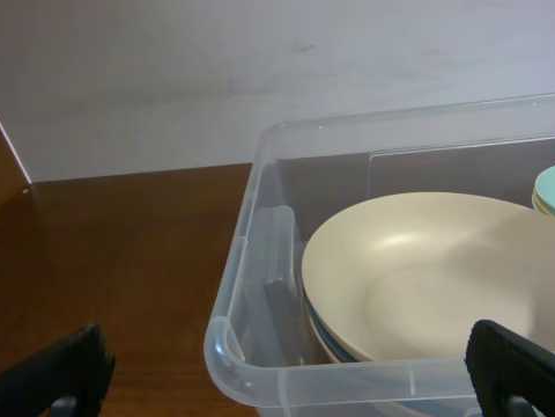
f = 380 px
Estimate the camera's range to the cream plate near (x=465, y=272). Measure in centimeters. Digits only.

30.1

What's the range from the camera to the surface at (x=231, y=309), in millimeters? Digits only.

159

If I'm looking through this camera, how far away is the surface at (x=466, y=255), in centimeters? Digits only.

30.9

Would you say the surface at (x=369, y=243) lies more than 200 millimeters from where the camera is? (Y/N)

Y.

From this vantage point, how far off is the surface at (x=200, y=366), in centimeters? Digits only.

29.6

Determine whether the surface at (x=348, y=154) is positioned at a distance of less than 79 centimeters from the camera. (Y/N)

Y.

